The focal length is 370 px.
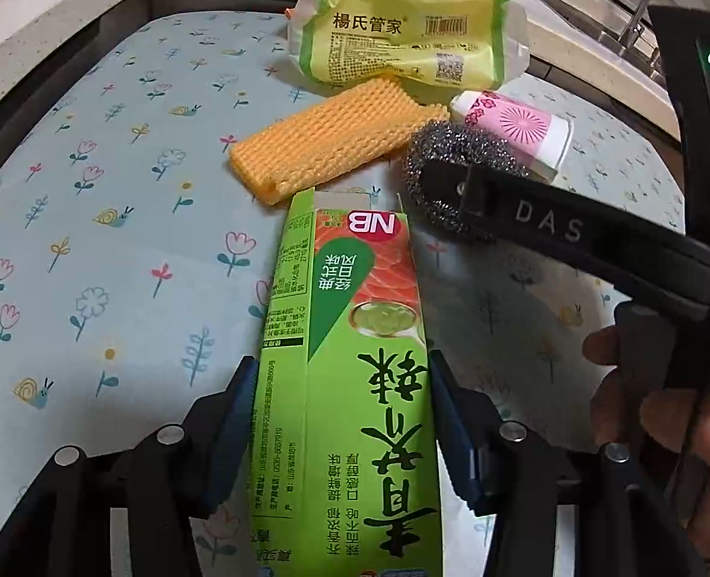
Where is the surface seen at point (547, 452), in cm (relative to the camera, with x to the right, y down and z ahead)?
(4.3, 3.7, 7.0)

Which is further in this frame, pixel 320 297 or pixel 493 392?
pixel 493 392

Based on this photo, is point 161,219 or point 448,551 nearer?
point 448,551

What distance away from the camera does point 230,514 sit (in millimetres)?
112

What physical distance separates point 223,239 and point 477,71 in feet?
0.676

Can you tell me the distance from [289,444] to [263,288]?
8.0cm

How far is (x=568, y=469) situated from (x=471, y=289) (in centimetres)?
12.1

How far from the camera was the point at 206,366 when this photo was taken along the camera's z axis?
13.8cm

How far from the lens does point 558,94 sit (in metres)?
0.357

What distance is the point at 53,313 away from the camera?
0.427ft

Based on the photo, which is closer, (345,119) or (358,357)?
(358,357)

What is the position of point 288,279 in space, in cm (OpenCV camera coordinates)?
(-2.4, -0.3, 13.5)

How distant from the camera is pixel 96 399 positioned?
119 mm

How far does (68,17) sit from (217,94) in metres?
0.167

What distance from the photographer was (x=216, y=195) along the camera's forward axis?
0.181 m

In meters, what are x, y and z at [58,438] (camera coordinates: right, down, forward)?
(-0.118, 0.063, 0.106)

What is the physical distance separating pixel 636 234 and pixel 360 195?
12.5 centimetres

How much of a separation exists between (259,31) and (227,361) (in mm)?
319

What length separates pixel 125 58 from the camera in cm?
24.2

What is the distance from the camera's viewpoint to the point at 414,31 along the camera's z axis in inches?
8.50

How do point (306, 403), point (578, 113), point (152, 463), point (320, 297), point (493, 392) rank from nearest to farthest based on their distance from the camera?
point (152, 463), point (306, 403), point (320, 297), point (493, 392), point (578, 113)

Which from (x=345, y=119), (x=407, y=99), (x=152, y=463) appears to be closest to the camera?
(x=152, y=463)

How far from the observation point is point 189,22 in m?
0.293
